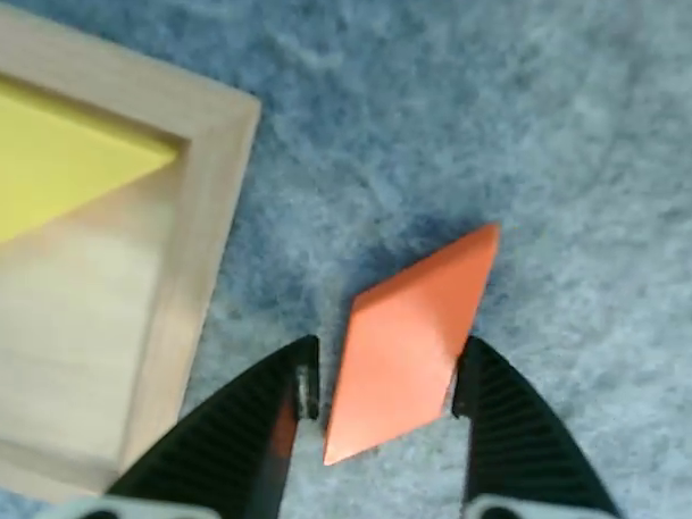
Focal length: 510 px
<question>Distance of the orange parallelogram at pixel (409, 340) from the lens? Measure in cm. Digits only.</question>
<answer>11.0</answer>
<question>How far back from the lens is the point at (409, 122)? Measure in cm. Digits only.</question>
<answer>9.9</answer>
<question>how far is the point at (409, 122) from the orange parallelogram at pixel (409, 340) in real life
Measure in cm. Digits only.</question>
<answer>4.5</answer>
